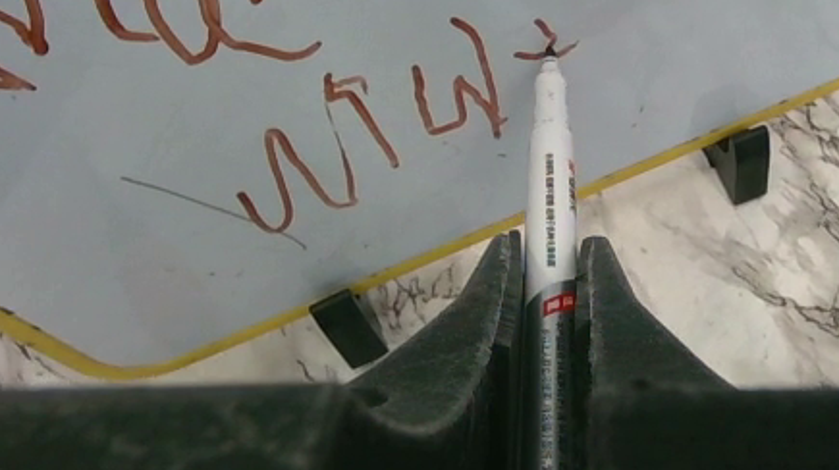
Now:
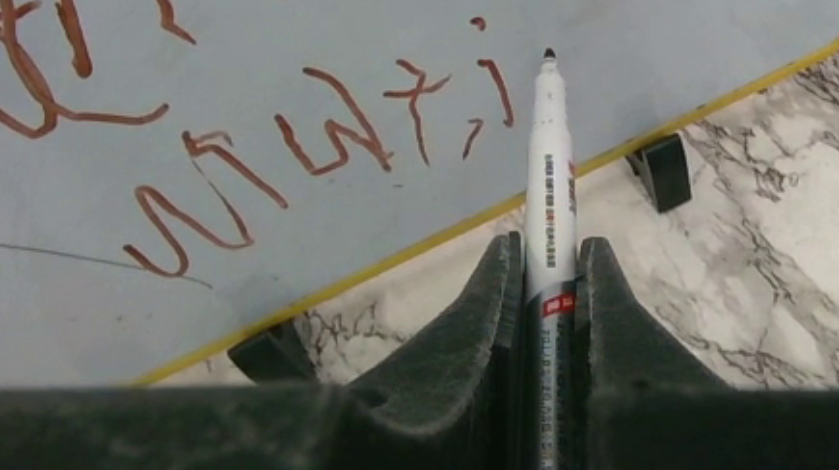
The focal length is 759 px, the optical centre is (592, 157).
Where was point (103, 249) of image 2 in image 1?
[218, 194]
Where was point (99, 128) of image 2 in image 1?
[255, 63]
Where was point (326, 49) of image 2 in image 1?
out of view
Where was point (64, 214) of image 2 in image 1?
[199, 157]
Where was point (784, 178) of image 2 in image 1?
out of view
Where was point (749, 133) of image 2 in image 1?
[811, 104]
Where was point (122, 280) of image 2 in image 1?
[233, 232]
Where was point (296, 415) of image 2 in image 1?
on the gripper
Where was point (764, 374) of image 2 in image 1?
out of view
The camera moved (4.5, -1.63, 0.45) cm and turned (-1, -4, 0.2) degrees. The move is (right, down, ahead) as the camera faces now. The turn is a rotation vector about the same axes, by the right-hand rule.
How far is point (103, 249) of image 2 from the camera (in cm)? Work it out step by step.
Same point in image 1: (218, 194)
Lens distortion: small
With the camera's turn undone = (218, 194) rotated by (1, 4, -0.2) degrees = (282, 181)
Shift in x = 282 - 103 = 179 px
Pixels from centre = 282 - 592 = -310 px
Depth = (focal length × move right - pixels from centre × move ahead) / shift = (759 × 4.5 - (-310) × 0.45) / 179 = (3415.5 - (-139.5)) / 179 = 3555 / 179 = 19.9 cm
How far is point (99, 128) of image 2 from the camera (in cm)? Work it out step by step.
Same point in image 1: (255, 63)
Lens distortion: small
With the camera's turn undone = (255, 63) rotated by (1, 4, -0.2) degrees = (316, 53)
Shift in x = 316 - 99 = 217 px
Pixels from centre = 316 - 592 = -276 px
Depth = (focal length × move right - pixels from centre × move ahead) / shift = (759 × 4.5 - (-276) × 0.45) / 217 = (3415.5 - (-124.2)) / 217 = 3539.7 / 217 = 16.3 cm
